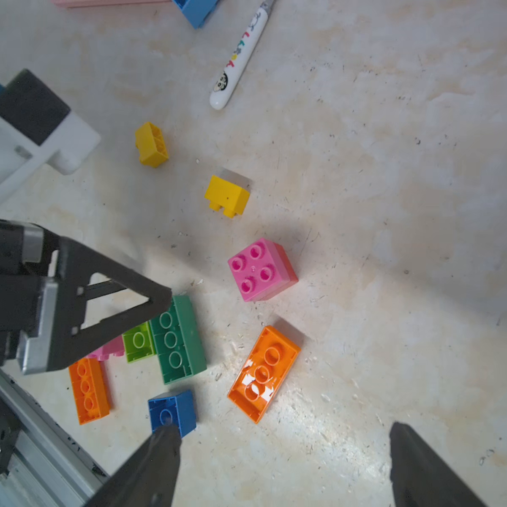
fingertip-to-small yellow brick lateral offset = left: 2 inches
depth of the small yellow brick = 9 inches
